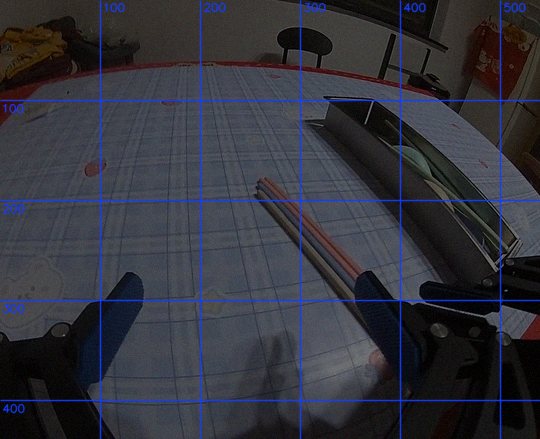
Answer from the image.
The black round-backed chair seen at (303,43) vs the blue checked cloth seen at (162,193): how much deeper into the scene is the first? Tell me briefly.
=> 760 mm farther.
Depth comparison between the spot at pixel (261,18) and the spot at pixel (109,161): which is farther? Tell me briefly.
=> The spot at pixel (261,18) is the more distant one.
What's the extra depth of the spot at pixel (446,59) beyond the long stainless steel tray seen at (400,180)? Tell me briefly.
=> 1089 mm, approximately.
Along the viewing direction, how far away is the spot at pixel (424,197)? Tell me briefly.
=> The camera is 216 mm from the spot at pixel (424,197).
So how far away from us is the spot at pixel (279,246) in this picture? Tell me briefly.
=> Depth: 194 mm.
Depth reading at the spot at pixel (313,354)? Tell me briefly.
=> It's about 143 mm away.
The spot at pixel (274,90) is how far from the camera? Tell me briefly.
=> I'd say 403 mm.
